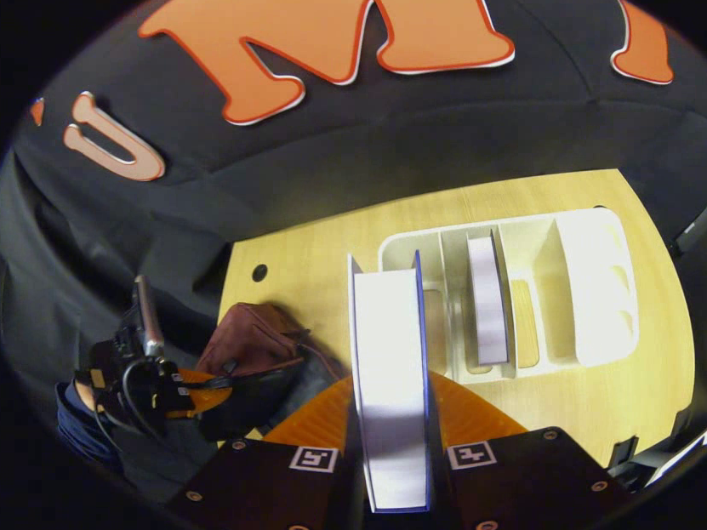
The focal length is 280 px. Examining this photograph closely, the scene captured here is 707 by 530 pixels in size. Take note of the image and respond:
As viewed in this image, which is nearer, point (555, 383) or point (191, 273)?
point (555, 383)

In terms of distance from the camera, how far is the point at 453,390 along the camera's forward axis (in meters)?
0.111

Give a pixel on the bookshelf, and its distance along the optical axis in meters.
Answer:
(595,289), 0.249 meters

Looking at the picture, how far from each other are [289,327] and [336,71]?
487mm

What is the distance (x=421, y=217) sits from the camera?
1.887 ft

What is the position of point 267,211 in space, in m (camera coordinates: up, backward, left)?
(0.132, -0.573, 0.192)

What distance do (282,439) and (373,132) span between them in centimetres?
38.5

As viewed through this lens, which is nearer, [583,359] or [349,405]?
[349,405]

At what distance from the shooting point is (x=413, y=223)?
1.890 ft

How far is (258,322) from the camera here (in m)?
0.494

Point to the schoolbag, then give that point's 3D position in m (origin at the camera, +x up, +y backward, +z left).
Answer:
[250, 336], at (-0.160, -0.503, 0.208)

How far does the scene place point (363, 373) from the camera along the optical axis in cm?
12.1

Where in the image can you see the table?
(315, 264)

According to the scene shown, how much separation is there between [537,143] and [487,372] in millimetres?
454

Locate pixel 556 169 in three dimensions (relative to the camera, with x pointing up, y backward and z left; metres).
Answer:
(0.229, -0.420, -0.417)

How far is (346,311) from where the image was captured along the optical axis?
0.556 meters

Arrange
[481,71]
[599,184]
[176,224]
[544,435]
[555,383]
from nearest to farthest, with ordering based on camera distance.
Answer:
1. [544,435]
2. [481,71]
3. [555,383]
4. [599,184]
5. [176,224]

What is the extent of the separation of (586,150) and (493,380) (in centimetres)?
51.4

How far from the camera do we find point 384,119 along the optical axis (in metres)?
0.310

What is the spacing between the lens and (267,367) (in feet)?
1.563
